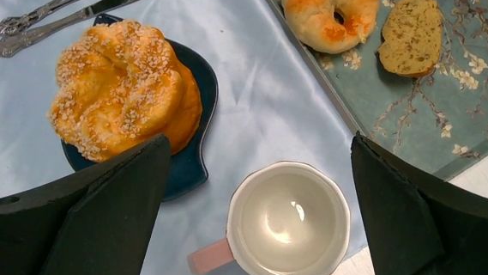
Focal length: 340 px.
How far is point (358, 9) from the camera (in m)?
0.361
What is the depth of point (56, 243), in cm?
6.8
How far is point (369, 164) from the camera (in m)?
0.126
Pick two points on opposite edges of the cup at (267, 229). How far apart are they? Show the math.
Physical span ≈ 8.0 cm
Edge pixels: (230, 203), (329, 274)
Span in pixels = √((329 - 230)² + (274 - 203)²) = 122 px
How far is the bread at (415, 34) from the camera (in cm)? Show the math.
Physical span ≈ 5.9 cm
Edge pixels: (382, 34), (441, 34)
Span in pixels = 441 - 382 = 59 px
Distance = focal length · physical span / span in pixels = 340 · 5.9 / 59 = 34.0 cm
